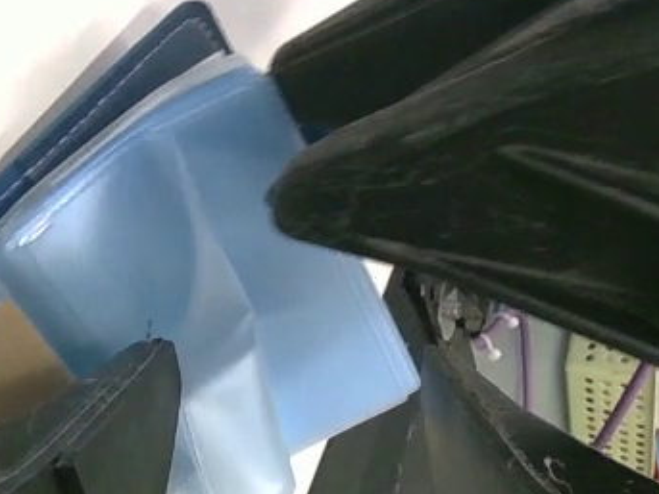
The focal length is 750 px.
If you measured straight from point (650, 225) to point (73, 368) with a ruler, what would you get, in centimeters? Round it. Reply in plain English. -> Point (650, 225) and point (73, 368) are 10 centimeters apart.
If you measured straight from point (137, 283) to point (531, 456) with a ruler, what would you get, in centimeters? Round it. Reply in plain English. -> Point (137, 283) and point (531, 456) are 9 centimeters apart.
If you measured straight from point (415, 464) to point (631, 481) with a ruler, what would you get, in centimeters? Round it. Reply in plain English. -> Point (415, 464) and point (631, 481) are 28 centimeters apart.
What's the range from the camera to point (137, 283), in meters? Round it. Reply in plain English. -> The z-distance from the camera to point (137, 283) is 0.15 meters.
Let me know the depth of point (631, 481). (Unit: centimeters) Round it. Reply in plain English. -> From the viewpoint of this photo, point (631, 481) is 8 centimeters away.
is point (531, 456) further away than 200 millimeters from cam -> No
